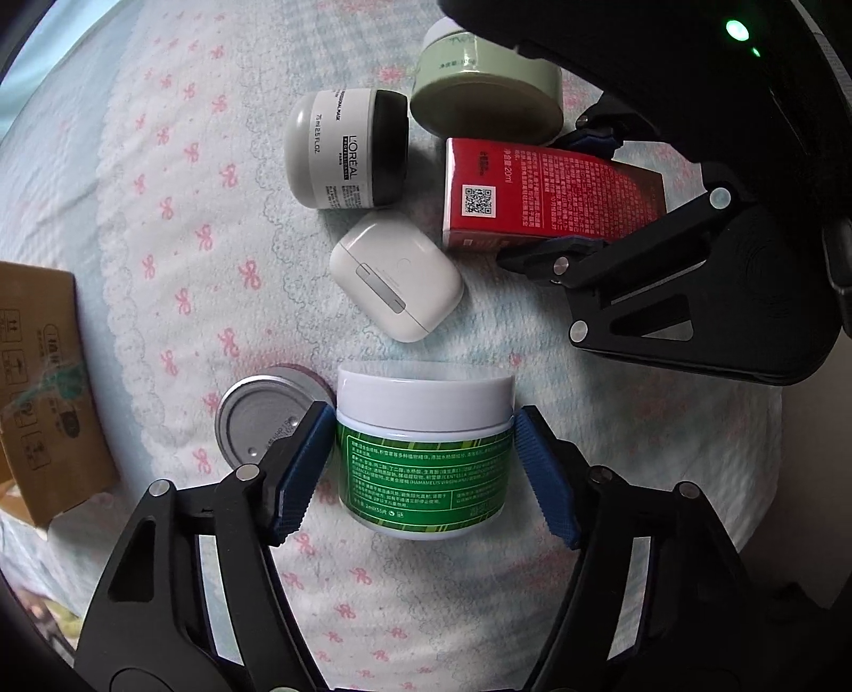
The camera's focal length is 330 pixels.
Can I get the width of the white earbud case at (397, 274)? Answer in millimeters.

56 millimeters

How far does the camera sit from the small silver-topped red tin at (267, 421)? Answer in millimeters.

124 millimeters

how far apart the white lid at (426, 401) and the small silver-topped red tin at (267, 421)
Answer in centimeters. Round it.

8 centimeters

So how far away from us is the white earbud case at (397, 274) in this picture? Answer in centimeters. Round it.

14 centimeters

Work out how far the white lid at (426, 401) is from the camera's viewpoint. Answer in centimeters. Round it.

10 centimeters

